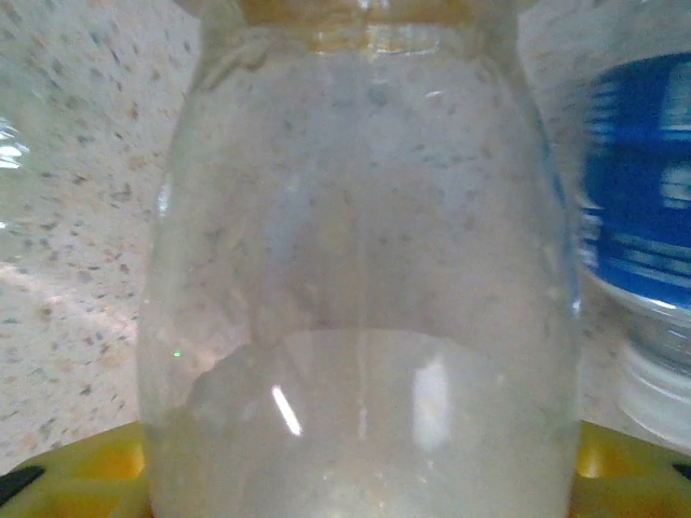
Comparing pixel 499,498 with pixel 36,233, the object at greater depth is pixel 36,233.
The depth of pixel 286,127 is 10.2 cm.
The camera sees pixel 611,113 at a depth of 9.1 cm.
